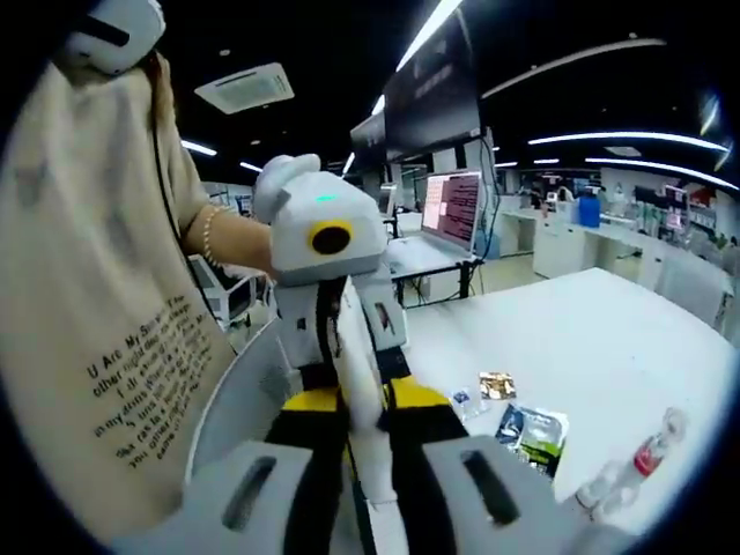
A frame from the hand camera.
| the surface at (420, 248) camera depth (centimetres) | 75.5 |
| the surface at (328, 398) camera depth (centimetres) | 9.0 |
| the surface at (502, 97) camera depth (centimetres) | 267.3 |
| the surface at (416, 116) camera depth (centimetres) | 59.1 |
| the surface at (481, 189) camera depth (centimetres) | 54.9 |
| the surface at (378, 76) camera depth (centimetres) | 226.8 |
